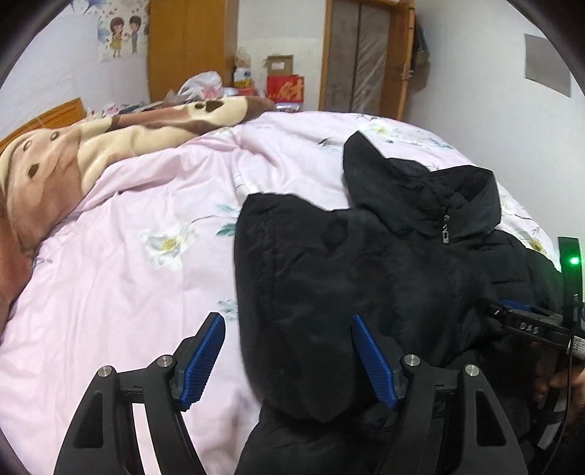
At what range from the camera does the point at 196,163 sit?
18.36 inches

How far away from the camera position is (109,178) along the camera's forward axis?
0.42 metres

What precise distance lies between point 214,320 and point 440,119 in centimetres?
228.7

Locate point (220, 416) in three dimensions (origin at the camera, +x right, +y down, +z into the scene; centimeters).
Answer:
(-6.2, 15.1, 16.2)

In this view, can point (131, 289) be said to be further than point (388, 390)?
Yes

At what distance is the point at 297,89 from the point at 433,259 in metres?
2.42

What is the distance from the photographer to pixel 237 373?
0.19m

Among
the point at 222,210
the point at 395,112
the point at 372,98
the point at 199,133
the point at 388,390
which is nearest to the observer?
the point at 388,390

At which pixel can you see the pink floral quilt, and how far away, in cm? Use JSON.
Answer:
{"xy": [146, 204], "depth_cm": 40.1}

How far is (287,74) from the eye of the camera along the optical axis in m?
1.80

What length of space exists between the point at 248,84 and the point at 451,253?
2.40 meters

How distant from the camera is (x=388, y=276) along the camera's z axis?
20.7cm

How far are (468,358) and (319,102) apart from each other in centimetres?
268.4

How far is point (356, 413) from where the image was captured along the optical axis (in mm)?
135

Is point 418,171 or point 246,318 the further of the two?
point 418,171

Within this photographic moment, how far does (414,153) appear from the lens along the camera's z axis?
1.936 feet

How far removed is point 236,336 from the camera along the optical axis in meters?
0.22

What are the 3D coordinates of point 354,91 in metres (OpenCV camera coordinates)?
(0.826, -2.017, 2.180)
